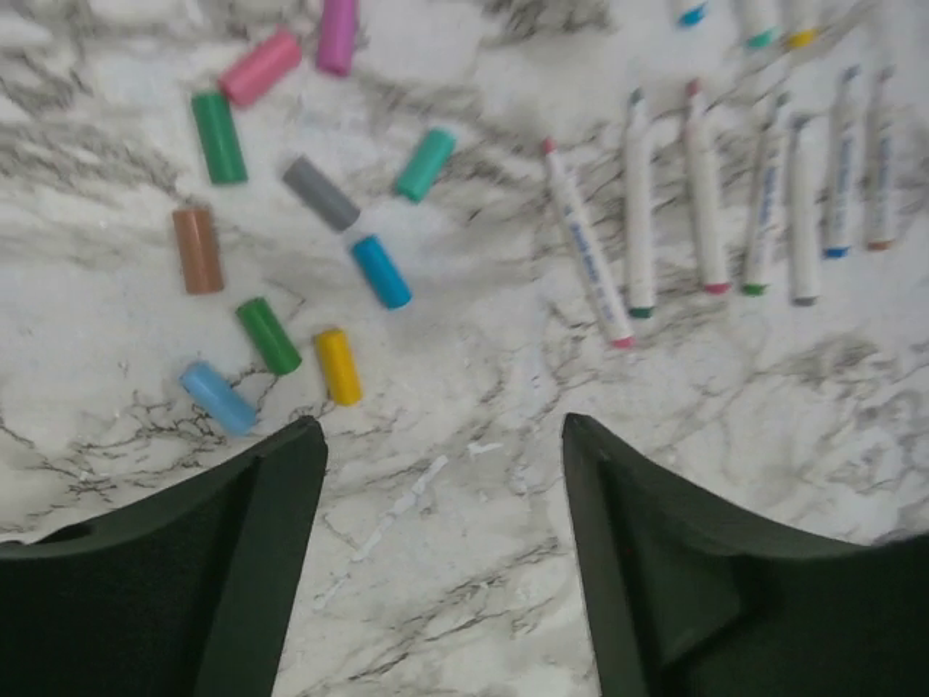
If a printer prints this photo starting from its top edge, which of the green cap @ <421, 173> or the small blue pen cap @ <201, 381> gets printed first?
the green cap
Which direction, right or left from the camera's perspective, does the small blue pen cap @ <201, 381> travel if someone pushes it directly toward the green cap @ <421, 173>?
right
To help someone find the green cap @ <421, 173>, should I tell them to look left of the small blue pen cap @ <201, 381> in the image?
no
